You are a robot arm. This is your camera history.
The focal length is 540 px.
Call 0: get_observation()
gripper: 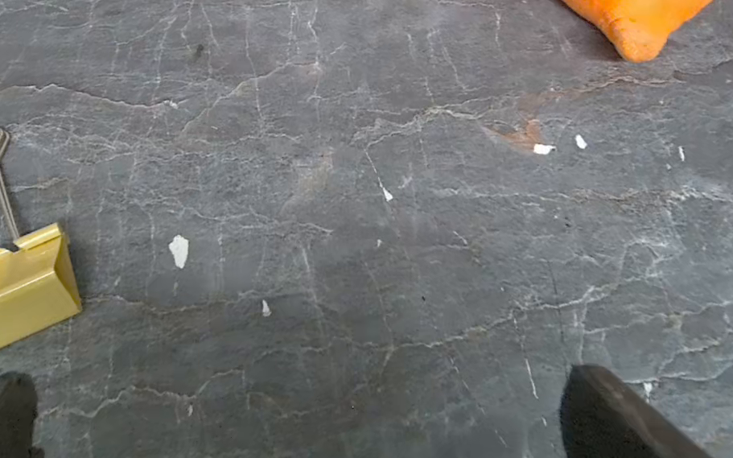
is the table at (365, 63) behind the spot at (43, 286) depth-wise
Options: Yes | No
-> Yes
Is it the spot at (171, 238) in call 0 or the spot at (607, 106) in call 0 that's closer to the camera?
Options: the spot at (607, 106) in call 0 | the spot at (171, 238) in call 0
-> the spot at (171, 238) in call 0
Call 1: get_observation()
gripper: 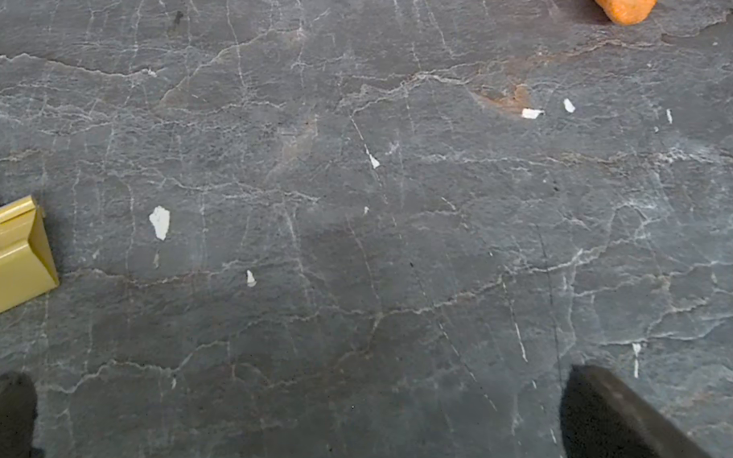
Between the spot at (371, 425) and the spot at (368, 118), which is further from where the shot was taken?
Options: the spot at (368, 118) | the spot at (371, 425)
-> the spot at (368, 118)
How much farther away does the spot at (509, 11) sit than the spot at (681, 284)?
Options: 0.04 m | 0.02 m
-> 0.04 m
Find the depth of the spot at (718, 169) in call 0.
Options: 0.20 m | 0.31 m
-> 0.20 m
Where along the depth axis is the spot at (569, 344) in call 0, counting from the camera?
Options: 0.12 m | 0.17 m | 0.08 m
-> 0.17 m
